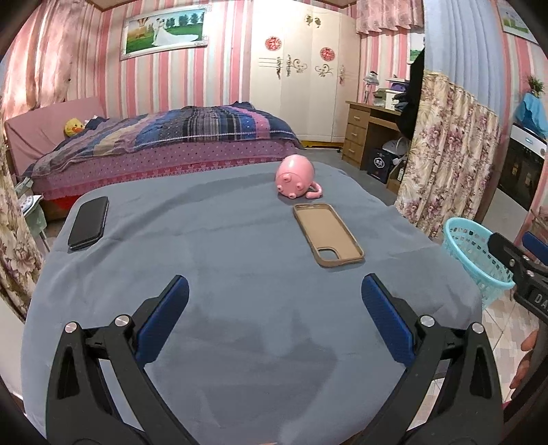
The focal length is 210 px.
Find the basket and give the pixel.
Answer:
(476,259)

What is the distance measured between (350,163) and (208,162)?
174.1cm

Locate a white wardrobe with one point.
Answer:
(301, 85)

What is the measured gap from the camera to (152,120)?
1453 mm

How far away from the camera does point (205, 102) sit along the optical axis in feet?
8.651

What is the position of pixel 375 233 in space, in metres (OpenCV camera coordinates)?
(0.178, 0.028, 0.339)

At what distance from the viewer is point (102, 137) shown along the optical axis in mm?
1073

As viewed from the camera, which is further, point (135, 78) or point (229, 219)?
point (135, 78)

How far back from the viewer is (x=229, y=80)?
256.1 cm

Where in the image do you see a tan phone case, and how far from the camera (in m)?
(326, 234), 0.329 m

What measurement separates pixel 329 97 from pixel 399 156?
4.462 ft

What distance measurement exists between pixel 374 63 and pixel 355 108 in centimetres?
98.6

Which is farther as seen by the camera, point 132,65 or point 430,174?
point 132,65

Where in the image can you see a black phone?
(88,223)

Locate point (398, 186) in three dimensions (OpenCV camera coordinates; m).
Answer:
(1.151, -0.288, 1.704)

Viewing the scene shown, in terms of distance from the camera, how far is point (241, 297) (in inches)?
8.88

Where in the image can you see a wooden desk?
[366, 134]

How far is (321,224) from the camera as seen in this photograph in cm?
35.1

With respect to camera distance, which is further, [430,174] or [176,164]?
[176,164]

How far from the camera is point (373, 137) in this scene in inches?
77.68

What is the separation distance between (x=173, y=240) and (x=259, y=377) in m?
0.233

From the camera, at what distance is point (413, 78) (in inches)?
41.12

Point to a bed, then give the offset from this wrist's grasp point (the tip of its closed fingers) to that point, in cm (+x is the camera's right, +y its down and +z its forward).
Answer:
(164, 144), offset (-63.6, -46.5, 93.7)
